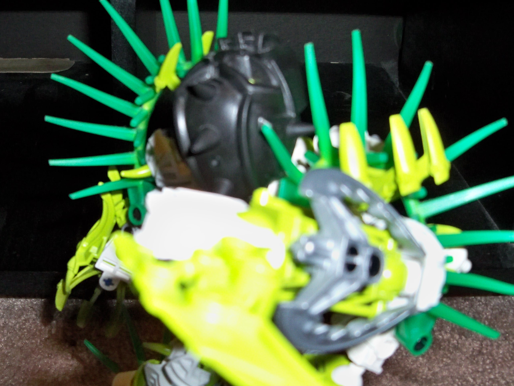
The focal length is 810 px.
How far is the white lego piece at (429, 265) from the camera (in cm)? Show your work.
Edge pixels: (410, 218), (424, 311)
Real size: about 2.3 cm
Apparent size = sqrt((424 - 410)^2 + (311 - 218)^2) = 94 px
Depth = focal length * real size / apparent size = 810 * 2.3 / 94 = 19.8 cm
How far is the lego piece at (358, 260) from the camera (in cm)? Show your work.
Edge pixels: (331, 168), (331, 352)
Real size: about 4.3 cm
Apparent size = 352 - 168 = 184 px
Depth = focal length * real size / apparent size = 810 * 4.3 / 184 = 18.9 cm
